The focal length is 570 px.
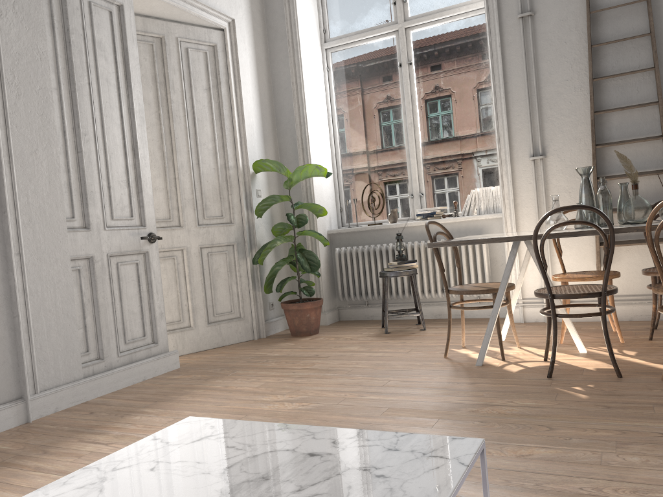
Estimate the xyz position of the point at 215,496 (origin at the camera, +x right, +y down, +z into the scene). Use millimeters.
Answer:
(-224, 472, 1113)

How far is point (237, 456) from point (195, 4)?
173 inches

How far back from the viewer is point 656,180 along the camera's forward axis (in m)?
4.35

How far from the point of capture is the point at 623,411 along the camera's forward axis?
2.49m

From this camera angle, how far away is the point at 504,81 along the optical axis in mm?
4789

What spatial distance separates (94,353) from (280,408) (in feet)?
4.74

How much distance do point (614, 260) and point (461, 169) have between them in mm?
1638

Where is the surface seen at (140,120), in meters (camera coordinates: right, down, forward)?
(-1.39, -0.97, 4.19)

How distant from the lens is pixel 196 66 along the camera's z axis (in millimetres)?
4995

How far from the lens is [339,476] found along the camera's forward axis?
115cm

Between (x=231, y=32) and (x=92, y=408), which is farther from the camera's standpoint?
(x=231, y=32)

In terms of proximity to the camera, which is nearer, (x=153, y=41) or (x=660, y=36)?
(x=660, y=36)

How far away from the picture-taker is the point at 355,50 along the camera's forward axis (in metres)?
5.92

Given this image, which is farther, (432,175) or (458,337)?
(432,175)

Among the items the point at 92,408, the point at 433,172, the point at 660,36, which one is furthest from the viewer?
the point at 433,172

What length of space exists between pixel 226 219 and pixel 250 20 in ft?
6.52

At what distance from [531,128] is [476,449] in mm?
3980

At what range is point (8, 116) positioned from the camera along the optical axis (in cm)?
325

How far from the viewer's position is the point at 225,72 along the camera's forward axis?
5.15 meters

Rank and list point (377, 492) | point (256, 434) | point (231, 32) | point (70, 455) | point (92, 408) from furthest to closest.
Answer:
point (231, 32), point (92, 408), point (70, 455), point (256, 434), point (377, 492)

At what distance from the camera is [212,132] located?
5069mm

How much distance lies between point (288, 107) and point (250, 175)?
0.94m

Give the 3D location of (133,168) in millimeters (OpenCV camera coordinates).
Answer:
(-1423, -609, 4117)
